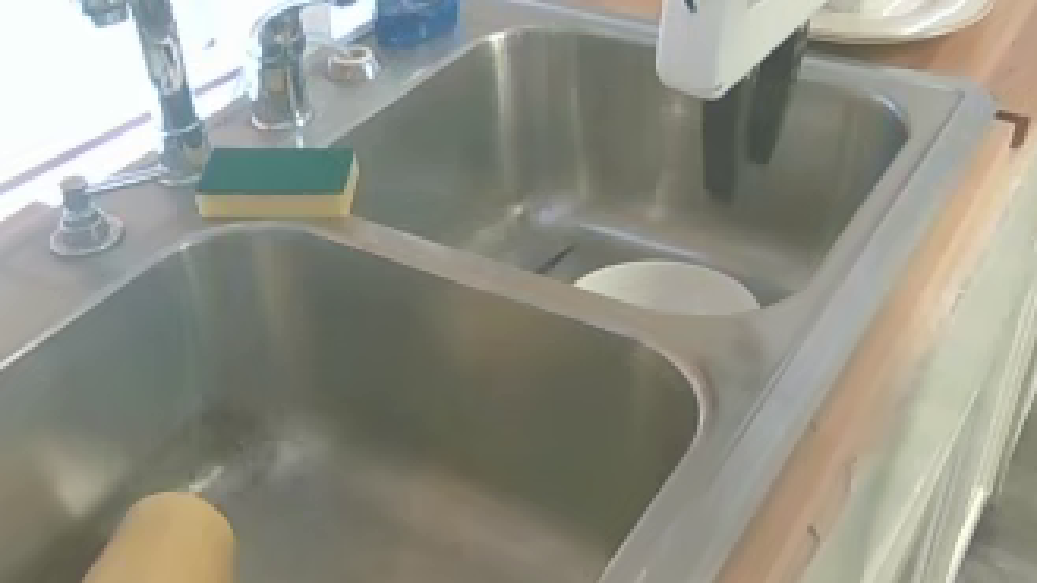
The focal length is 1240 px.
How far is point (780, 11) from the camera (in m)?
0.67
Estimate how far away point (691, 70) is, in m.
0.62
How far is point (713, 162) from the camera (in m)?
0.72
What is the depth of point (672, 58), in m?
0.63
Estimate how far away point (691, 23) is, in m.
0.61
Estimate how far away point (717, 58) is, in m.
0.62
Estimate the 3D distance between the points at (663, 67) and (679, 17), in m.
0.03
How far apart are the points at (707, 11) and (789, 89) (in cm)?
15.8
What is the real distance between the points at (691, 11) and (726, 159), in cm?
12.6
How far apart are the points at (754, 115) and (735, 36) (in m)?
0.15
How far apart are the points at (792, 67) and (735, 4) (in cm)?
13.7
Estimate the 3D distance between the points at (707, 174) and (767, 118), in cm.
6.4
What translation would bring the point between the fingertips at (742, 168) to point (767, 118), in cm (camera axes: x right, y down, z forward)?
1.6, -3.1, 0.5
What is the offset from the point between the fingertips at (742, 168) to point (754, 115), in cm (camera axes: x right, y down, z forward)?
0.9, -3.4, 0.9
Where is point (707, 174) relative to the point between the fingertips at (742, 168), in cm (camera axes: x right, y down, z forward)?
-2.6, 0.5, -2.7
